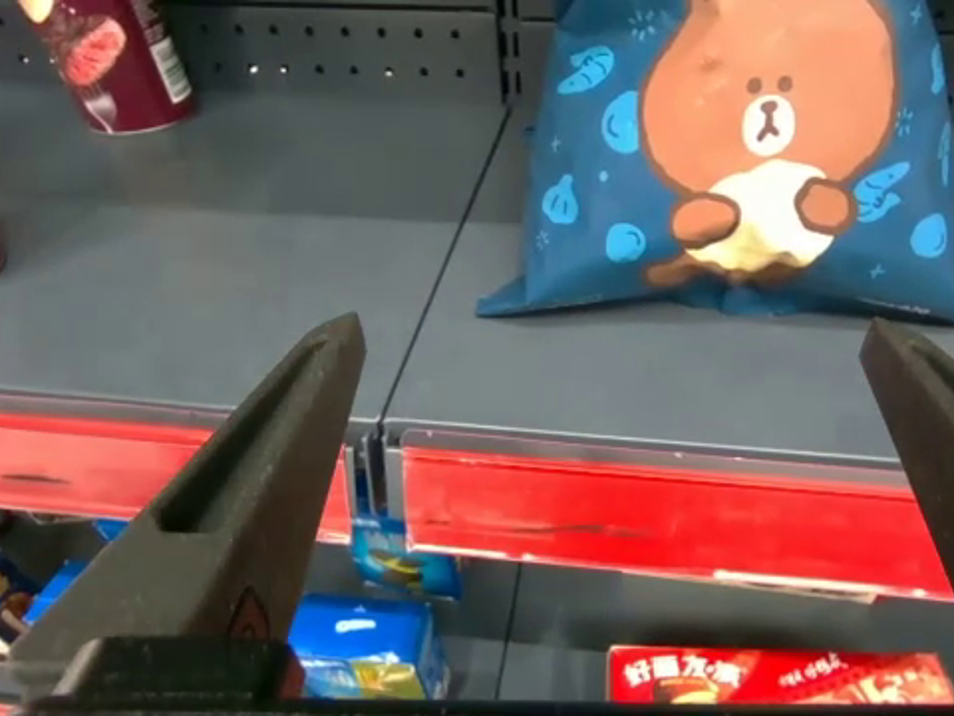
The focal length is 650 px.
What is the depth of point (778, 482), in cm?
22.3
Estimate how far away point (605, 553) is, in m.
0.235
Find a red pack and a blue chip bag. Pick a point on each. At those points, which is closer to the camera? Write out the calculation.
Red pack: at (660, 675), depth ≈ 46.1 cm
Blue chip bag: at (744, 162), depth ≈ 22.1 cm
Comparison: 22.1 < 46.1
Closer to the camera: blue chip bag
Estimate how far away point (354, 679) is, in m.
0.460
